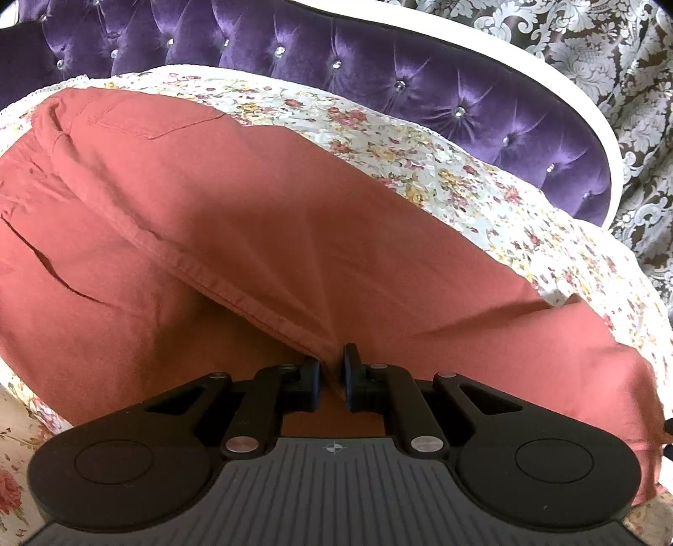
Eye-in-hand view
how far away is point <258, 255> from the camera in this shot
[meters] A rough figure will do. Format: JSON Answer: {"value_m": 0.16}
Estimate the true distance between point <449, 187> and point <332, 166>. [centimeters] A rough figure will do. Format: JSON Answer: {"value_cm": 16}
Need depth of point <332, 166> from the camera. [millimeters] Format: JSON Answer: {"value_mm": 223}
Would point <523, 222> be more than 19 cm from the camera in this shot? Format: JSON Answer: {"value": true}
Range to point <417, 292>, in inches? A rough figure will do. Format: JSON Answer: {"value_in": 7}
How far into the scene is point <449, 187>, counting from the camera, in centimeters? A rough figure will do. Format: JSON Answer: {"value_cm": 32}
